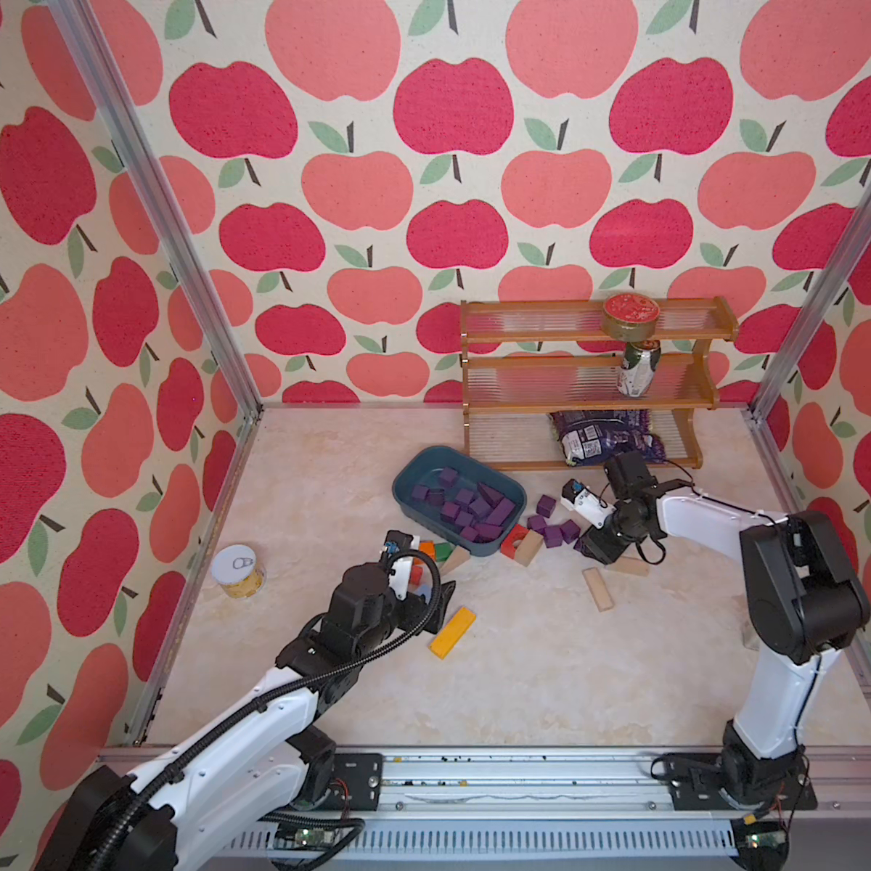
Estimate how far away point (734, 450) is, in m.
1.155
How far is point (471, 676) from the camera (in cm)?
85.4
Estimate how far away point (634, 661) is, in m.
0.870
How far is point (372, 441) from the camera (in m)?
1.174
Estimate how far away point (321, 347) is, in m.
1.150
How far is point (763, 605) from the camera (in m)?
0.536
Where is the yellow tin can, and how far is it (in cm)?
(235, 567), 91.0 cm
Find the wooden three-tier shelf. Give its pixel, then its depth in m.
(546, 383), 1.216 m
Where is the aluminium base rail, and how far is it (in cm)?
(407, 806), 75.0 cm
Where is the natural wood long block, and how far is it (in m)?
(593, 578), 0.949 m
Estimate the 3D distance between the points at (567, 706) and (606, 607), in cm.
17.8
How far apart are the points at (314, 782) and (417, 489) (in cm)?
54.0
